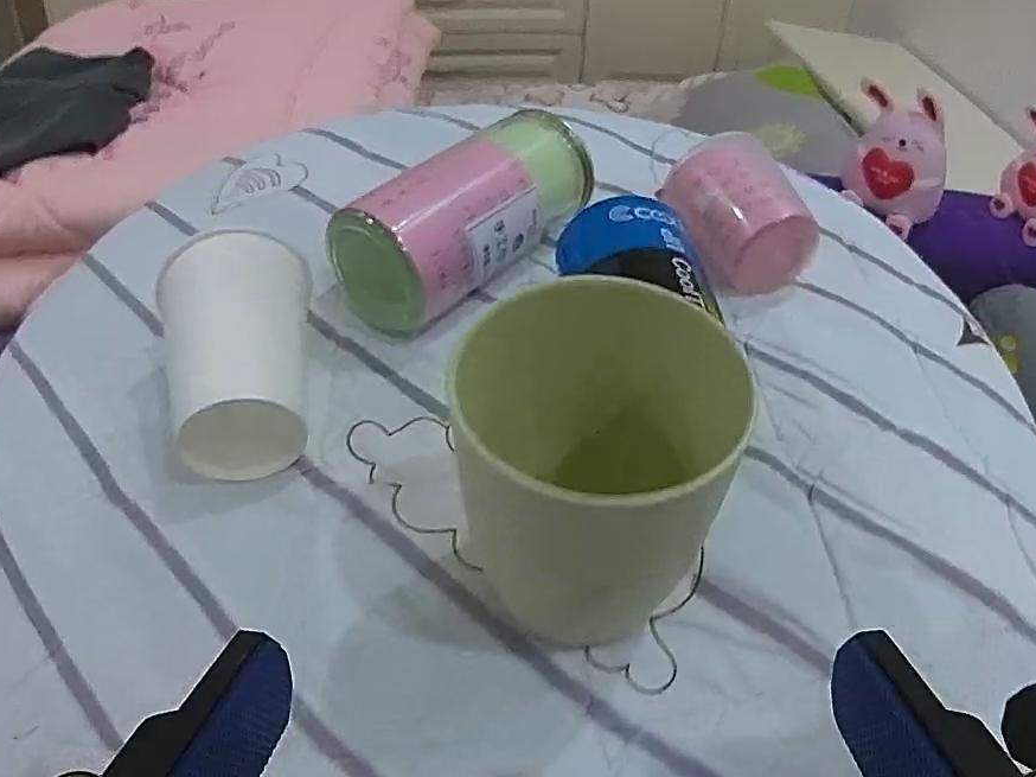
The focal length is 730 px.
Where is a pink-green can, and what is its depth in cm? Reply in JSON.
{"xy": [455, 222], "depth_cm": 31.0}
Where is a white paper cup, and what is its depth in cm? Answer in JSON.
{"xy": [236, 358], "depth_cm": 25.0}
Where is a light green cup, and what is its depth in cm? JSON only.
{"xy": [603, 465], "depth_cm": 24.4}
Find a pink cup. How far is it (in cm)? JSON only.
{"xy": [746, 210], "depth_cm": 34.0}
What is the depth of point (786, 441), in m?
0.303
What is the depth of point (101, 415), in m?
0.292
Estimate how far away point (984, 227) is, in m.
0.715
